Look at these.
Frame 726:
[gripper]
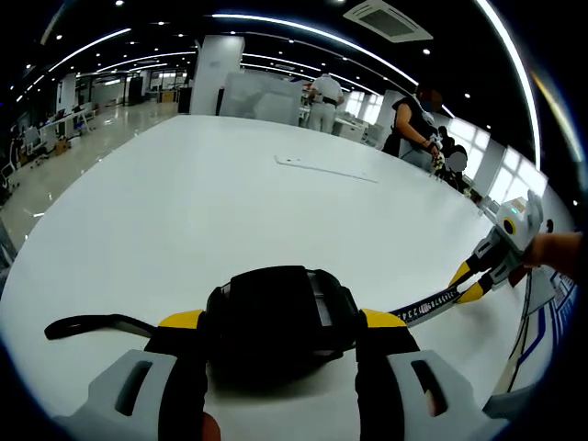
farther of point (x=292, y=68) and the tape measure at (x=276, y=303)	point (x=292, y=68)
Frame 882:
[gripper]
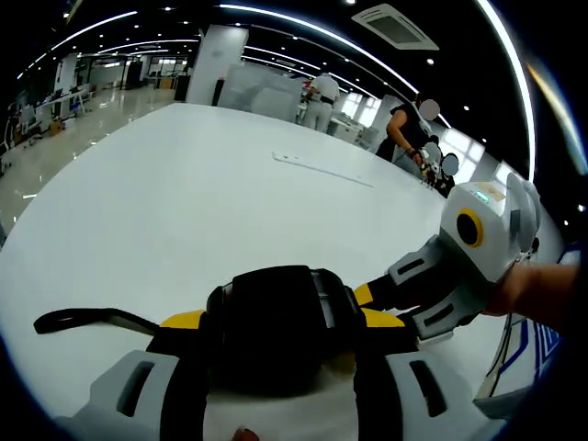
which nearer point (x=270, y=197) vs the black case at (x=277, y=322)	black case at (x=277, y=322)
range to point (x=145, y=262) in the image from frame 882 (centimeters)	14.3
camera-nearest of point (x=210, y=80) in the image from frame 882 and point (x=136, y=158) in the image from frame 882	point (x=136, y=158) in the image from frame 882
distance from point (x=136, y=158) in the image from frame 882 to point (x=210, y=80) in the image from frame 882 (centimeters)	460.6
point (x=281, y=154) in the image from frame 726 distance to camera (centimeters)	49.8
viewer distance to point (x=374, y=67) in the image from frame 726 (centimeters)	359.7
